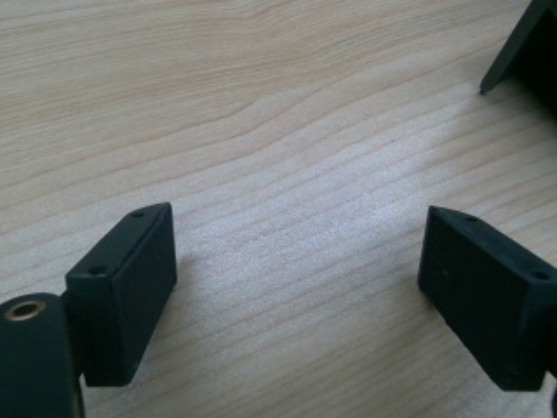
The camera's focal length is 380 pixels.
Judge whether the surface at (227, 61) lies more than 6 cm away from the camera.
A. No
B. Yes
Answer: B
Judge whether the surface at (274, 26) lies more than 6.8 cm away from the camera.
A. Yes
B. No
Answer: A
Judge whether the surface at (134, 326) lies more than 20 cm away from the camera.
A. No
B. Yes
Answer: A
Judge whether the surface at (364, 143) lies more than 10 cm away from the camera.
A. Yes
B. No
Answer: A
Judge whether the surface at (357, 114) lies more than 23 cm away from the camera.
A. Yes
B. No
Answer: B
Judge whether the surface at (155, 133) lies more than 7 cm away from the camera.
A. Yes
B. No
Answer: A
